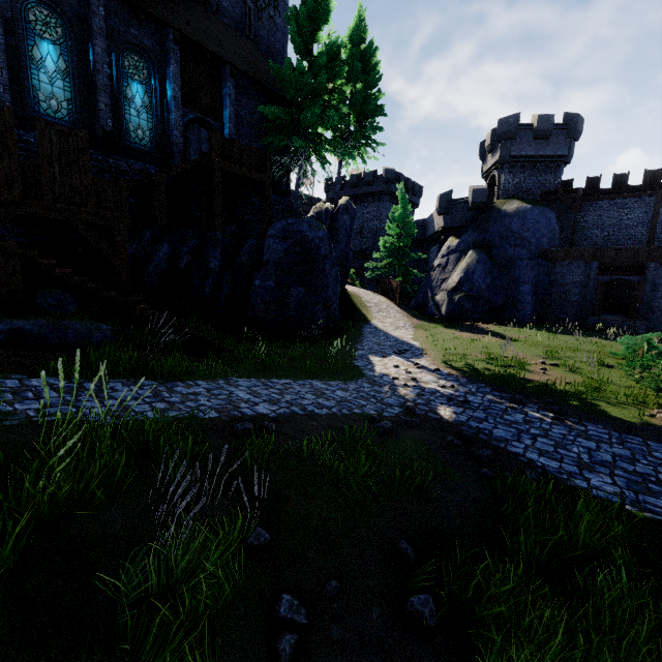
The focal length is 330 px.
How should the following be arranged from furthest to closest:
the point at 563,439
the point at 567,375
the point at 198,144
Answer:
the point at 198,144
the point at 567,375
the point at 563,439

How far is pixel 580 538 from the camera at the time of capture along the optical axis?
4156 mm

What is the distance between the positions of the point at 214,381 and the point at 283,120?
1600 centimetres

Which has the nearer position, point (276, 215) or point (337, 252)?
point (276, 215)

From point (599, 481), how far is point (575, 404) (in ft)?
14.0

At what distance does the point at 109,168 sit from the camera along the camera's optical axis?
1322 cm

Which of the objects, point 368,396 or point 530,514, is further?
point 368,396

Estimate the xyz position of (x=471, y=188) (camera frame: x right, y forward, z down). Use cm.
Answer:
(1278, 3019, -1297)

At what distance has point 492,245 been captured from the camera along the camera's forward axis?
2802cm

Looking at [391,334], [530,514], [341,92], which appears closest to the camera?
[530,514]

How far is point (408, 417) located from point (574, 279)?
80.9 feet

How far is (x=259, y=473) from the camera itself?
14.7ft

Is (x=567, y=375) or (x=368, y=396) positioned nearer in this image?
(x=368, y=396)

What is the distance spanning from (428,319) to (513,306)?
660 centimetres

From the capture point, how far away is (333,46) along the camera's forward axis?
16750 mm

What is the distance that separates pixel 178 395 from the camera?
660 centimetres

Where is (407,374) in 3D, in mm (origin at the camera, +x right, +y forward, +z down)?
(2701, 11758, 1562)

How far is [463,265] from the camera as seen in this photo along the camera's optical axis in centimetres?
2791

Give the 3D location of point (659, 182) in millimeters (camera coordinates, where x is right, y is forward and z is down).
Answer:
(27270, 27484, -12325)

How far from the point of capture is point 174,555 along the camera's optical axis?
3.09 meters

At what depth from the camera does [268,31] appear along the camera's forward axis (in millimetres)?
22672

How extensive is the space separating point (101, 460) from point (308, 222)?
15215 mm

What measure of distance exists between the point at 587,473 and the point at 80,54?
20.3 m
